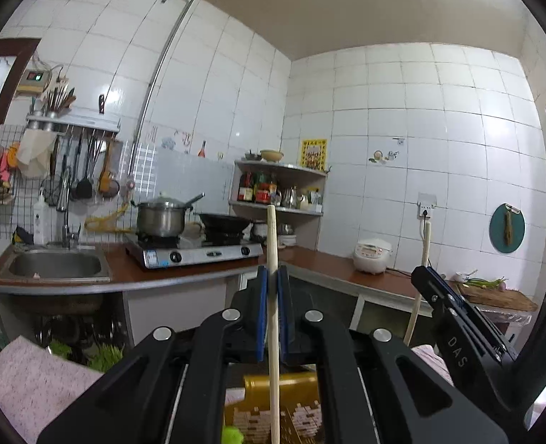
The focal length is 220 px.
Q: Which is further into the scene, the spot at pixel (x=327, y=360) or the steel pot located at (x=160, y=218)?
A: The steel pot located at (x=160, y=218)
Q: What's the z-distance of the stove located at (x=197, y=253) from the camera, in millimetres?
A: ~950 mm
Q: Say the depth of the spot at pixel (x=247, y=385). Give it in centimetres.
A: ~18 cm
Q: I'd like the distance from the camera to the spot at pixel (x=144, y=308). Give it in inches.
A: ~29 in
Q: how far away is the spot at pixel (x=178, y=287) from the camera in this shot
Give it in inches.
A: ~35 in
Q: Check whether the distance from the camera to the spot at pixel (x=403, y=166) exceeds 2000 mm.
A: No
